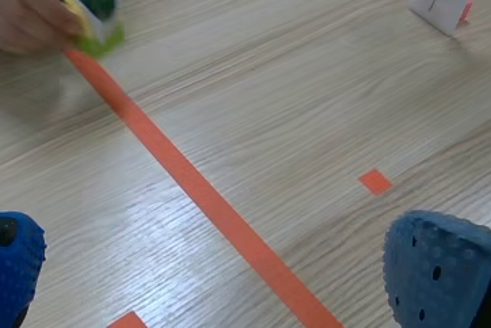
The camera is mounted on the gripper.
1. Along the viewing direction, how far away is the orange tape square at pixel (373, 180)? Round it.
40 cm
